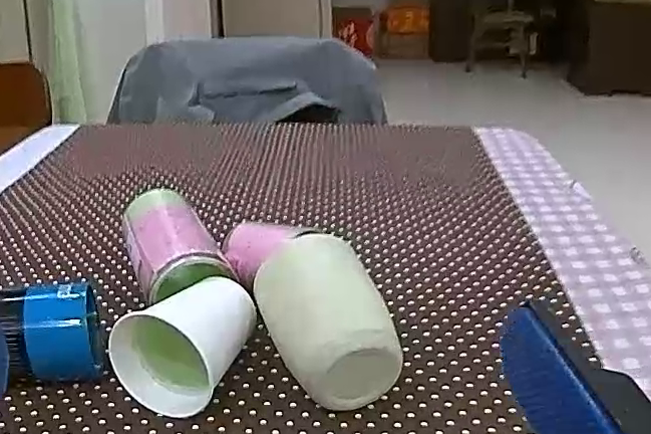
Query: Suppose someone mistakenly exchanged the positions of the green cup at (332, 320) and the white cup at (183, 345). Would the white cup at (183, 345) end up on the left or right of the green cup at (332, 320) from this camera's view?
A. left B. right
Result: B
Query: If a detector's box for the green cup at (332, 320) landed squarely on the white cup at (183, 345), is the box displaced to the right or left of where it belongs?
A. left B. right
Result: A
